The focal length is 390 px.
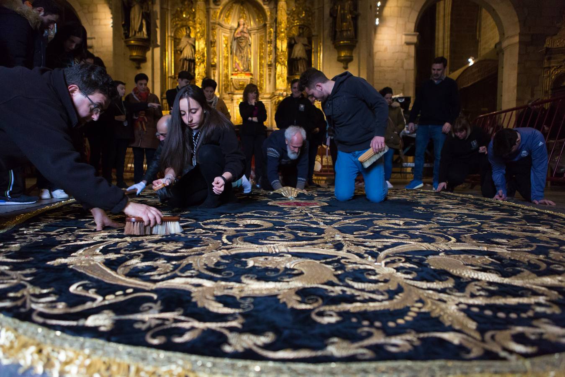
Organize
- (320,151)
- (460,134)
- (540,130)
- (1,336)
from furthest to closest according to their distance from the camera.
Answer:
(320,151)
(540,130)
(460,134)
(1,336)

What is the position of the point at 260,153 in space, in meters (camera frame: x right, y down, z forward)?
(-0.35, -0.58, 6.34)

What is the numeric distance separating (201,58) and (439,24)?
12865mm

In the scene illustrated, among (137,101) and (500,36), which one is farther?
(500,36)

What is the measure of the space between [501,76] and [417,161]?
756 centimetres

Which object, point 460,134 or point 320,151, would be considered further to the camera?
point 320,151

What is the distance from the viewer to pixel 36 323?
1.10 meters

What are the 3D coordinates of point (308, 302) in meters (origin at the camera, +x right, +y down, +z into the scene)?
(0.08, 0.37, 1.26)

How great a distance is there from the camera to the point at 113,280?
146 centimetres

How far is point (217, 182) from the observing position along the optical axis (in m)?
3.16

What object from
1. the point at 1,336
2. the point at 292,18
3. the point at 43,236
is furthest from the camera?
the point at 292,18

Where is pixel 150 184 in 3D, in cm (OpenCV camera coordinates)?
(-215, -6, 627)

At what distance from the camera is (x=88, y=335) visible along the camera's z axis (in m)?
1.03

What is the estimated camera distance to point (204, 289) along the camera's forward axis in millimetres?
1362

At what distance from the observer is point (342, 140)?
424 cm

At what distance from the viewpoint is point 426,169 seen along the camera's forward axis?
10844 mm

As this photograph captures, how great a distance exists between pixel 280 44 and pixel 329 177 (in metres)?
4.42

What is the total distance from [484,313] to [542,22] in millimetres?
12604

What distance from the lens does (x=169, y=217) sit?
7.39 feet

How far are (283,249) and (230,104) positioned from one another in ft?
32.5

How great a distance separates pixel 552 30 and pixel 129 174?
11.9 metres

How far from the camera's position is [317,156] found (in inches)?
386

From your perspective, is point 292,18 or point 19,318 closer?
point 19,318
